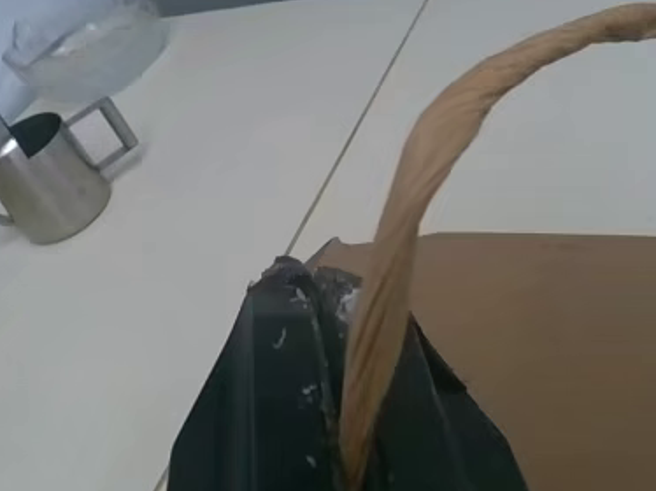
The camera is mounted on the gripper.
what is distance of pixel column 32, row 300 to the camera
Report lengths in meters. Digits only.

0.451

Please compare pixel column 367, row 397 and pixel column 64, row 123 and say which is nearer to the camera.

pixel column 367, row 397

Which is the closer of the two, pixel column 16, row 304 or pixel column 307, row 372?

pixel column 307, row 372

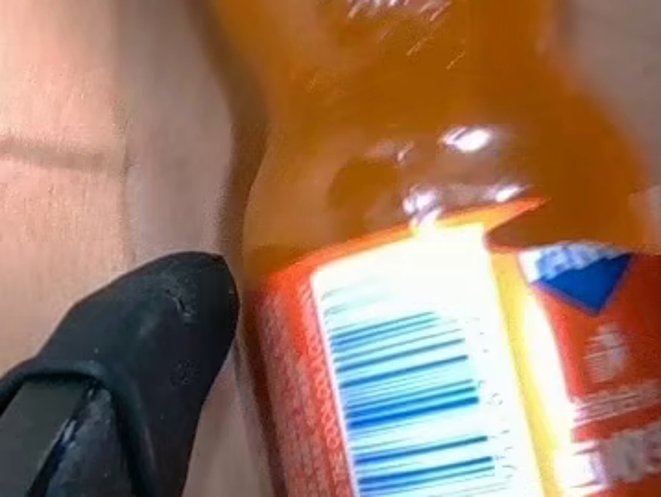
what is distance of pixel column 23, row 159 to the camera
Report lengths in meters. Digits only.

0.102

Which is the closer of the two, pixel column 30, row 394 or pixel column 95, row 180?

pixel column 30, row 394

